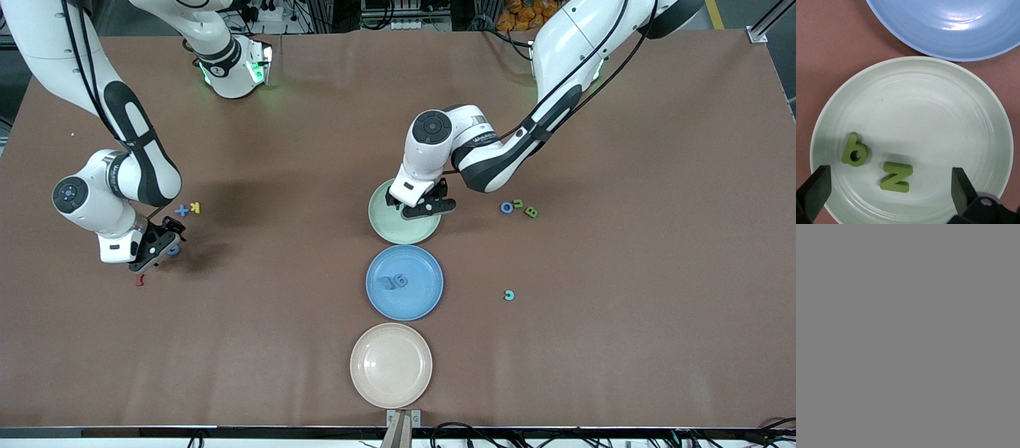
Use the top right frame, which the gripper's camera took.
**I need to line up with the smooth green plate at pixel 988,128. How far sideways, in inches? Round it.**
Probably 4 in right.

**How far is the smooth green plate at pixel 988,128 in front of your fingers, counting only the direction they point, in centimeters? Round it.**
5 cm in the pointing direction.

